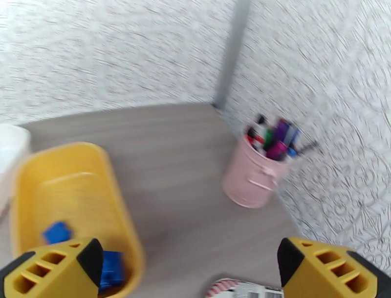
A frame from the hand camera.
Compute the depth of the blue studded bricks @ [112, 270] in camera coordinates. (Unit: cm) 18.8 cm.
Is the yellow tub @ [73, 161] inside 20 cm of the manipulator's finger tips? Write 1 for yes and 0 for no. 0
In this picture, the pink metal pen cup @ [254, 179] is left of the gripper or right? Right.
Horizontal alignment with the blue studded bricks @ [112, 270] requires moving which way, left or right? Left.
